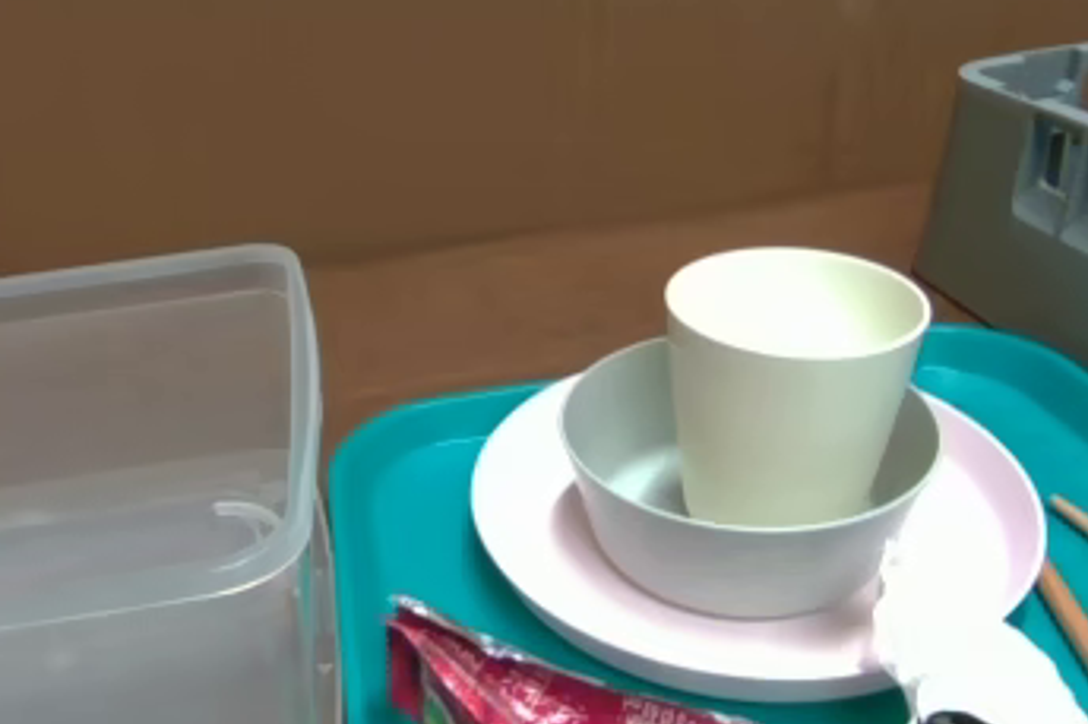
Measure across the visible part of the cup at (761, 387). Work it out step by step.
Real size: about 6.8 cm
Edge pixels: (672, 387), (906, 387)
Apparent size = 906 - 672 = 234 px
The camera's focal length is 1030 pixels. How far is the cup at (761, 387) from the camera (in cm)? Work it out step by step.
Distance = focal length * real size / apparent size = 1030 * 6.8 / 234 = 29.9 cm
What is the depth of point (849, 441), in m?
0.307
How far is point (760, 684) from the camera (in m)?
0.288
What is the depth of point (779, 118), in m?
0.606
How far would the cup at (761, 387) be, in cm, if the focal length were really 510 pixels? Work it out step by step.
Distance = focal length * real size / apparent size = 510 * 6.8 / 234 = 14.8 cm
